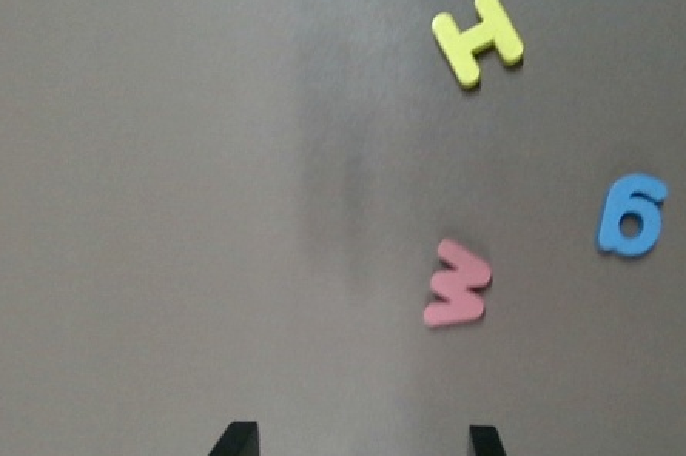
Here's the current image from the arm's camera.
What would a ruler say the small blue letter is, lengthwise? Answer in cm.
3.4 cm
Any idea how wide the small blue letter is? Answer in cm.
2.4 cm
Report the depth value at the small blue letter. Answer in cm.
24.8 cm
